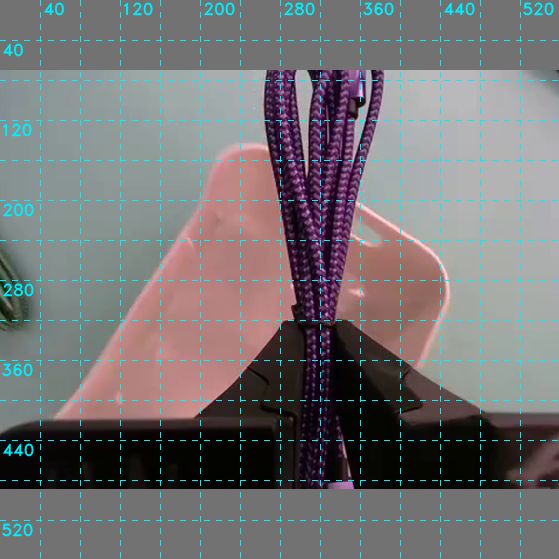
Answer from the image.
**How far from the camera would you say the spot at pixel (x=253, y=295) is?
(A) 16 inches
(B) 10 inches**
(B)

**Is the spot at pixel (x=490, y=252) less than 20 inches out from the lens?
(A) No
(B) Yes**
(B)

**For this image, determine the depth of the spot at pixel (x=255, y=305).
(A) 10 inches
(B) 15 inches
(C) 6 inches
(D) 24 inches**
(A)

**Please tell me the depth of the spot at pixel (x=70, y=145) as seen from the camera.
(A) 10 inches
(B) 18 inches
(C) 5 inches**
(A)

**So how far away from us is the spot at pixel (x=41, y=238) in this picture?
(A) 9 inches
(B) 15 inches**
(A)

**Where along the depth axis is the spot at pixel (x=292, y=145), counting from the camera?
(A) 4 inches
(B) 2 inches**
(A)

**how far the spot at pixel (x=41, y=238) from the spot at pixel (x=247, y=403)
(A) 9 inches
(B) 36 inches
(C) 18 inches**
(A)

